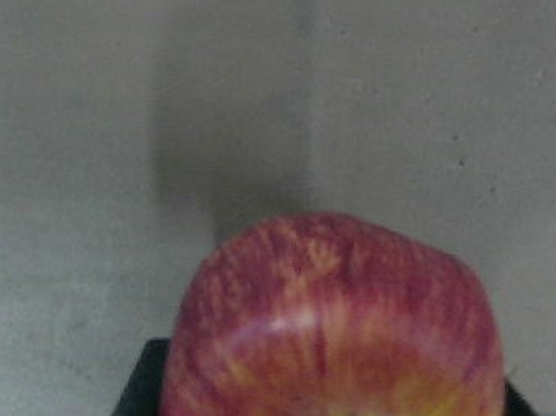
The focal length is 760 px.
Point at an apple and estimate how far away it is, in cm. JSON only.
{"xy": [334, 369], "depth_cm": 11.1}
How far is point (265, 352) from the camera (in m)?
0.112
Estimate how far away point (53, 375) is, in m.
0.182
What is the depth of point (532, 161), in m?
0.182
